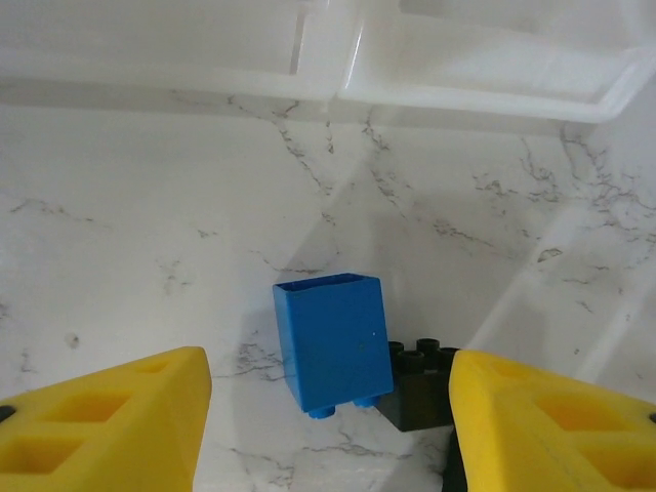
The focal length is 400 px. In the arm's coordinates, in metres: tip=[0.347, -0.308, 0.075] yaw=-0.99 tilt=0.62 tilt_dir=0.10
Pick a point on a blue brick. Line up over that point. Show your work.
Blue brick: at (331, 343)
Where the gripper would land: (299, 342)
Gap right in the image: about 0.010 m
Gap up in the image: about -0.001 m
Image right, in the arm's axes = (cos(yaw), sin(yaw)) = (cos(-0.99), sin(-0.99)) = (0.549, -0.836)
Image up, in the arm's axes = (-sin(yaw), cos(yaw)) = (0.836, 0.549)
Move = gap right * image right + gap up * image up = 0.010 * (0.549, -0.836) + (-0.001) * (0.836, 0.549) = (0.005, -0.009) m
Goal = tip + move = (0.347, -0.308) + (0.005, -0.009) = (0.352, -0.317) m
Length of the move = sqrt(0.005^2 + (-0.009)^2) = 0.010 m
Already lined up (within 0.02 m)? 0.010 < 0.02, so yes
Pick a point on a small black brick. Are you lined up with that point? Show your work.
Small black brick: at (418, 384)
Where the gripper would land: (299, 342)
Gap right in the image: about 0.042 m
Gap up in the image: about -0.017 m
Image right, in the arm's axes = (cos(yaw), sin(yaw)) = (cos(-0.99), sin(-0.99)) = (0.549, -0.836)
Image up, in the arm's axes = (-sin(yaw), cos(yaw)) = (0.836, 0.549)
Move = gap right * image right + gap up * image up = 0.042 * (0.549, -0.836) + (-0.017) * (0.836, 0.549) = (0.009, -0.044) m
Goal = tip + move = (0.347, -0.308) + (0.009, -0.044) = (0.356, -0.352) m
Length of the move = sqrt(0.009^2 + (-0.044)^2) = 0.045 m
Lined up (within 0.02 m)? 0.045 >= 0.02, so no
